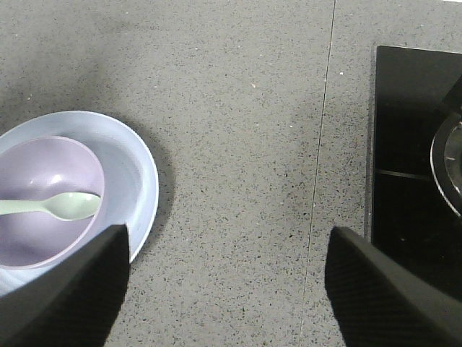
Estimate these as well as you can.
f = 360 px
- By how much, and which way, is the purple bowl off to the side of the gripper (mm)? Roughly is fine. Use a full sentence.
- The lateral move that lines the hand up with the purple bowl is 213 mm to the left.
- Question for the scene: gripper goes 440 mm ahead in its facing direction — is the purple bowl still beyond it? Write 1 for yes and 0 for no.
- 0
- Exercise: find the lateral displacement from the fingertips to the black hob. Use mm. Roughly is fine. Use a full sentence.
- The off-center distance of the black hob from the gripper centerline is 189 mm to the right.
